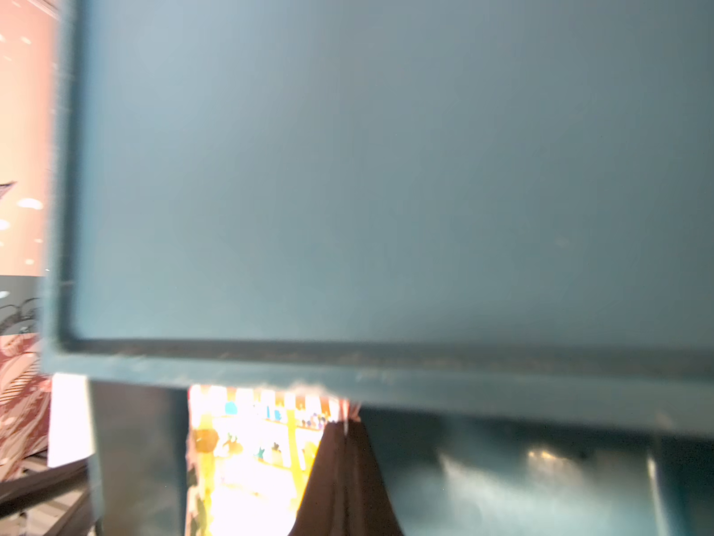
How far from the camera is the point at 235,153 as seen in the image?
73mm

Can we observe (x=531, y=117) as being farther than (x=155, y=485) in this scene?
No

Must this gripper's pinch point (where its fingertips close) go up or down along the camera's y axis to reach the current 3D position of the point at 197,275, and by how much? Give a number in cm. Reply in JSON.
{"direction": "up", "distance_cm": 4.8}

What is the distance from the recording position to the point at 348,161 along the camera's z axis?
0.06m

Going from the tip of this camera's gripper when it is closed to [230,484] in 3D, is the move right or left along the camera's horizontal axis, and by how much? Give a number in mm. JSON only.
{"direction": "left", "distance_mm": 41}

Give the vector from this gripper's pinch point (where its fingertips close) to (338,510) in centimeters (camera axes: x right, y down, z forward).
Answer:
(0.1, -0.3, -3.3)

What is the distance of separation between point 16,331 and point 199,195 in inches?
25.99

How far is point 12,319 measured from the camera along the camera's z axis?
459mm

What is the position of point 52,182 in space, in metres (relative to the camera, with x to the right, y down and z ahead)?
(-0.094, -0.025, 0.087)

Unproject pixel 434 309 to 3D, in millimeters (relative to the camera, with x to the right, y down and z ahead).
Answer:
(15, 7, 59)

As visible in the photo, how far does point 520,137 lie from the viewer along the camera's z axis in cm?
5.4

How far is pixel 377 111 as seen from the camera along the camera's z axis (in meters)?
0.06

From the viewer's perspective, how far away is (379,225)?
0.203 feet

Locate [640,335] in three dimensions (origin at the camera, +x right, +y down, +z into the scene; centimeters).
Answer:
(4.4, 1.0, 5.0)

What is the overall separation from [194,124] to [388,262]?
0.206 feet

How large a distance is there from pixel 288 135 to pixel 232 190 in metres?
0.02

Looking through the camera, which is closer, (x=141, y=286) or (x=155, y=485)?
(x=141, y=286)

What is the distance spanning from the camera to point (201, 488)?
0.11 metres

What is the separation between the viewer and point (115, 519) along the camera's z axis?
103mm

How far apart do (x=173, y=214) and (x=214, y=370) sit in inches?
1.59

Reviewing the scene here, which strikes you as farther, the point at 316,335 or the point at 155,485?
the point at 155,485

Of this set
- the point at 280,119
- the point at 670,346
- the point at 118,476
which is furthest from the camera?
the point at 118,476

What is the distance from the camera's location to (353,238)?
64 millimetres

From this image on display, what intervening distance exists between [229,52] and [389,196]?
57mm

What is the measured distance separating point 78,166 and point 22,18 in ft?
2.29

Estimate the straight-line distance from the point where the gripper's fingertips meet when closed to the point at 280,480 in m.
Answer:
0.03

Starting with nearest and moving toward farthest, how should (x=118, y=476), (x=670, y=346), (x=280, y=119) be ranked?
1. (x=670, y=346)
2. (x=280, y=119)
3. (x=118, y=476)
